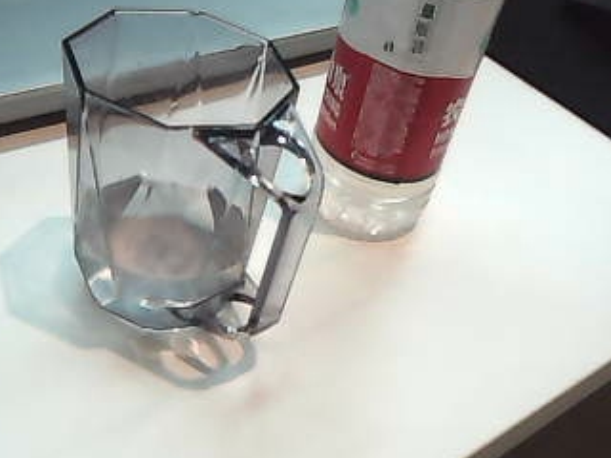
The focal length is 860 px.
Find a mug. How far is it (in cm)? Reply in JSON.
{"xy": [182, 168], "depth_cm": 28.4}
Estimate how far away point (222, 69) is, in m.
0.333
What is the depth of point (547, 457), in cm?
140.8
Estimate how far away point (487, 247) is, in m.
0.435
